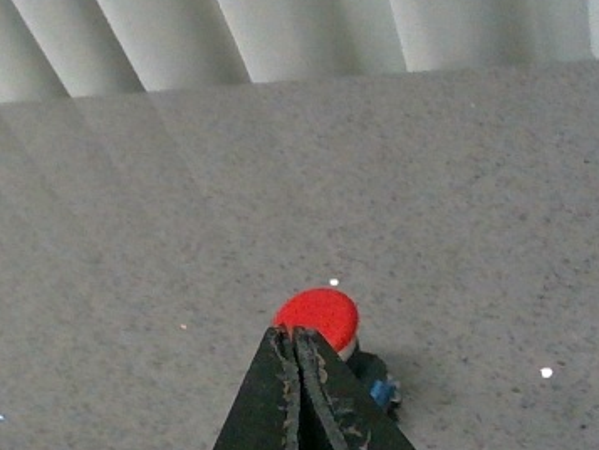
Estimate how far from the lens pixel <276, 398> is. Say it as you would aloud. Eight centimetres
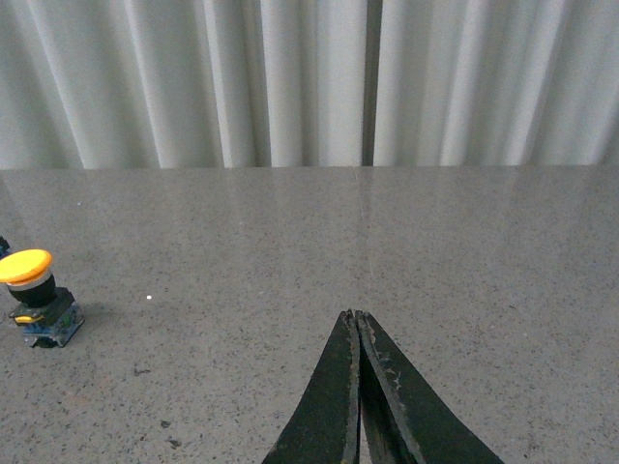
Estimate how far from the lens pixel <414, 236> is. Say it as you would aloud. Forty-seven centimetres
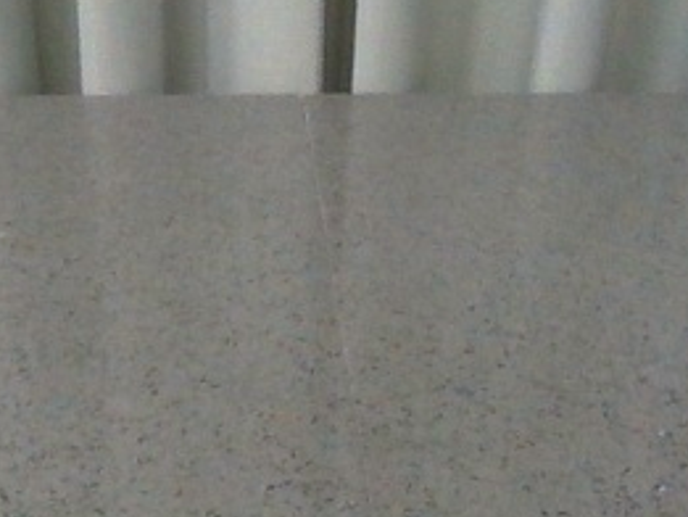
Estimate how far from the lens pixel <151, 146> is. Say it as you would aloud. Sixty centimetres
